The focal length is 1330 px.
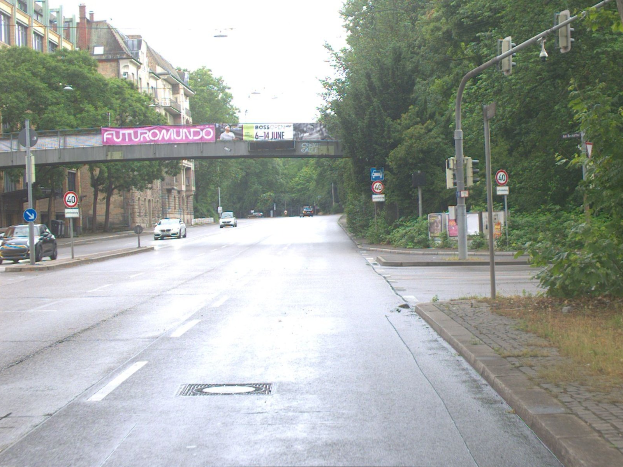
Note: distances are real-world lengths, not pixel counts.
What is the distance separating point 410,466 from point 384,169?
52788mm

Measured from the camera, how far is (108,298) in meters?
26.5

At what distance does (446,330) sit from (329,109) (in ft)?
173

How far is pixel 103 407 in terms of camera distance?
35.4 feet

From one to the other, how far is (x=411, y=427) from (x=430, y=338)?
6.83 metres

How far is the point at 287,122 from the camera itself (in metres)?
71.7

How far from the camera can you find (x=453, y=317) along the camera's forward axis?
18.5 metres

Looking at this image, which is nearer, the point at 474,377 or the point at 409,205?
the point at 474,377

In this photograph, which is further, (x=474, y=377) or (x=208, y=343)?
(x=208, y=343)

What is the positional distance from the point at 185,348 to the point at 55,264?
25561 mm

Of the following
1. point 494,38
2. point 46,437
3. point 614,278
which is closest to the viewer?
point 46,437

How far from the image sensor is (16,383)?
1263 centimetres

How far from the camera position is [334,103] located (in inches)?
2766

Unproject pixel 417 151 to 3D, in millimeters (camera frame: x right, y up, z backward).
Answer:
(4591, 3535, -57720)

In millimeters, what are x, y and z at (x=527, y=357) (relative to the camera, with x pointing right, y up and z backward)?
(2083, -1186, -12893)

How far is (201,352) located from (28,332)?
4.32m

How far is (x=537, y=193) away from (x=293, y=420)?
46.1 m

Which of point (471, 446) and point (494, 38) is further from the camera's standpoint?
point (494, 38)

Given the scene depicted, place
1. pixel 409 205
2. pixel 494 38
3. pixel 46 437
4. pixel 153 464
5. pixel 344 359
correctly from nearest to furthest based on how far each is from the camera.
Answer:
pixel 153 464 < pixel 46 437 < pixel 344 359 < pixel 409 205 < pixel 494 38

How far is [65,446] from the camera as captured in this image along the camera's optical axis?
9.07m

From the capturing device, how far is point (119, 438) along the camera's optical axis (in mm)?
9294

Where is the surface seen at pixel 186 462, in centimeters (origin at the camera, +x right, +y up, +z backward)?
(-79, -144, -842)

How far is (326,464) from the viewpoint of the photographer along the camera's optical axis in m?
8.23
